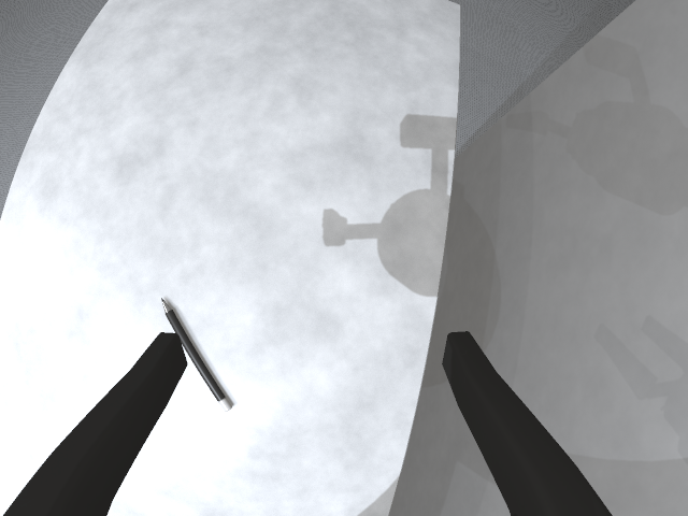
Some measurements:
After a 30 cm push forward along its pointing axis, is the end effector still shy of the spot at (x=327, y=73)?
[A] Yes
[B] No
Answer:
A
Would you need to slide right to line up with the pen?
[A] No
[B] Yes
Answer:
A
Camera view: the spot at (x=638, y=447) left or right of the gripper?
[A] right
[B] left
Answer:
A
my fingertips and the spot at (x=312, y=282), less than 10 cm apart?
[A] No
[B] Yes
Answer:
A
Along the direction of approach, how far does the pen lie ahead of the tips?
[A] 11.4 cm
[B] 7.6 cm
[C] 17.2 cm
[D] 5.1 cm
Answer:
C
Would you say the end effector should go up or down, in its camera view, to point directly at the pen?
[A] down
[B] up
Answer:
A
